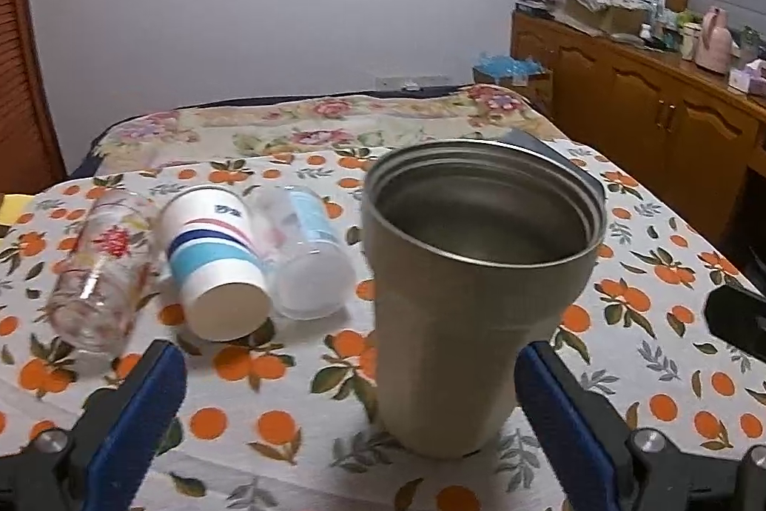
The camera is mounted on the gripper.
- What's the minimum gripper opening that fits around the white paper cup at (206, 229)? Roughly is fine. Tell me briefly.
- Looks like 53 mm.
- i need the depth for the white paper cup at (206, 229)
Roughly is fine. Tell me briefly.
- 269 mm from the camera.
